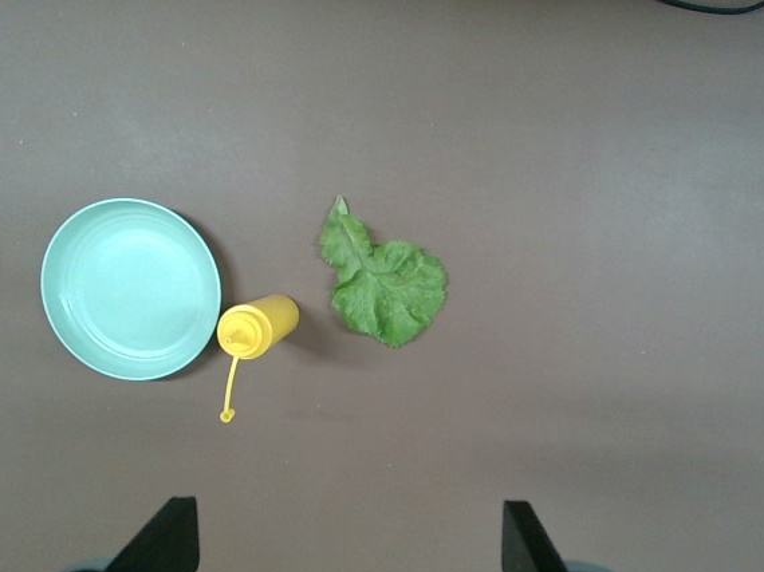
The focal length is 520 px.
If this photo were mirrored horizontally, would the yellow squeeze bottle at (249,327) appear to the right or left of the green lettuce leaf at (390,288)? right
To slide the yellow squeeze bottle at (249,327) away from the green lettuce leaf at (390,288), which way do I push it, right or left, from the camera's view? left
